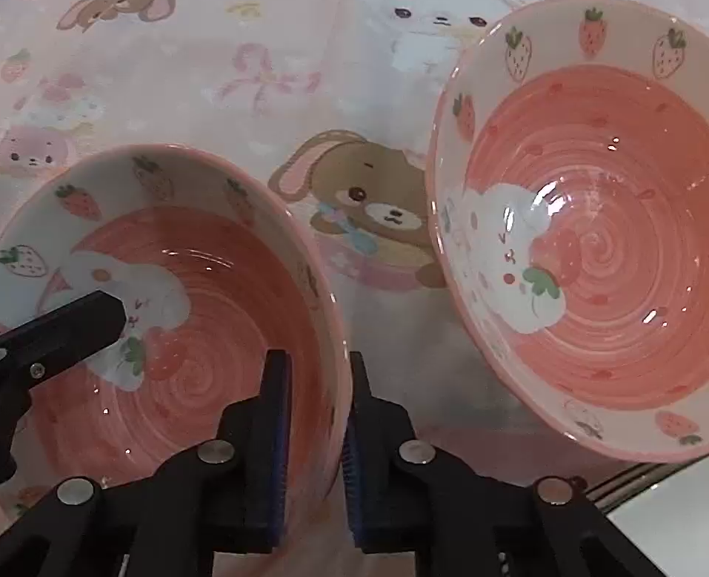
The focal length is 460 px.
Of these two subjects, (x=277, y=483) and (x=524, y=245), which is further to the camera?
(x=524, y=245)

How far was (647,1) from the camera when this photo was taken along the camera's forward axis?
0.16 metres

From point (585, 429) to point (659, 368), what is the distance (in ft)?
0.18

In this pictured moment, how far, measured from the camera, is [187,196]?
119 mm

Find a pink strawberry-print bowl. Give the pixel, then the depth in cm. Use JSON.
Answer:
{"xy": [197, 345], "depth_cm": 14.8}

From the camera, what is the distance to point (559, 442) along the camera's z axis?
0.442 feet

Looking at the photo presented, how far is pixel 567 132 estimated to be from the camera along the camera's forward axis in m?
0.13

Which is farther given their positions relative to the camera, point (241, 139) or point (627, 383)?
point (241, 139)

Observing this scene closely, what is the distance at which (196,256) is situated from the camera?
0.14 meters

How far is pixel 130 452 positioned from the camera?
141 mm

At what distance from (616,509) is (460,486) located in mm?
81

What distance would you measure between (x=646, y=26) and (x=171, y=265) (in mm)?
173

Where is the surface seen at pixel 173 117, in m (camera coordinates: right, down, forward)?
(-0.077, -0.073, 0.175)

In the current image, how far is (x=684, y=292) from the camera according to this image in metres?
0.12

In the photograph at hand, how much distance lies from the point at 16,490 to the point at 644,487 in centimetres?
19.5

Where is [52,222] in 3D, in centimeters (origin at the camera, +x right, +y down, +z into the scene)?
(-9.1, -1.9, 11.6)

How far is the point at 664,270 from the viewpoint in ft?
0.43

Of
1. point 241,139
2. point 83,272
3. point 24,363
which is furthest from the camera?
point 241,139
